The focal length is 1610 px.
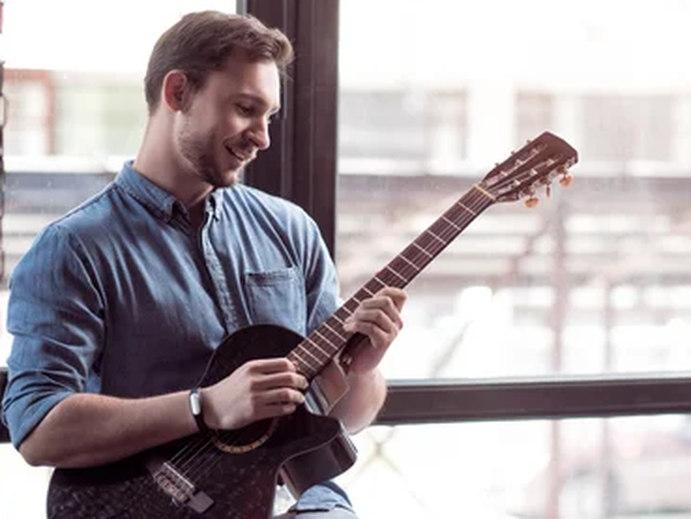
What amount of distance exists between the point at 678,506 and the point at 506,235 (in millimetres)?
685

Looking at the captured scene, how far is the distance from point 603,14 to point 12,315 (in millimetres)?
1405

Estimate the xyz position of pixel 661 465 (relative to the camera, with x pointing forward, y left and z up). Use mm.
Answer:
(3312, -660, -430)

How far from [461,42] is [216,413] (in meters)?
1.13

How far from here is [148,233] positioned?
8.39 feet

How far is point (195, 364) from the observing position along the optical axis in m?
2.51

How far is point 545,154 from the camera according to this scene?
8.51ft

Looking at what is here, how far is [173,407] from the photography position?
2360mm

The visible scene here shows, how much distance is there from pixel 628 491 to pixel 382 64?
1015 mm

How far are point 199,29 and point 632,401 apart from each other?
1229mm

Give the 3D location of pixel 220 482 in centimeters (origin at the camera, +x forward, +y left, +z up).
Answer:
(237, 18, -33)

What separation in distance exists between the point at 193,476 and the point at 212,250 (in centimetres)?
40

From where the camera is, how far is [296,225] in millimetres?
2741

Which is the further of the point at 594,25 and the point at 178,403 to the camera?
the point at 594,25

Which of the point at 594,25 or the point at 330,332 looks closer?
the point at 330,332

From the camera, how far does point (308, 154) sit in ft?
10.0

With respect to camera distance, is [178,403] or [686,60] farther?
[686,60]

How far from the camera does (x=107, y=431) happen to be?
2.36 metres

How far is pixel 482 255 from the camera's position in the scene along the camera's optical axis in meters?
3.21

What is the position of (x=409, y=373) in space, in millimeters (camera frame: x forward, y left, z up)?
(3165, -126, -226)

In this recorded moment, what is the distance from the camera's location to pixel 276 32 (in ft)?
8.65
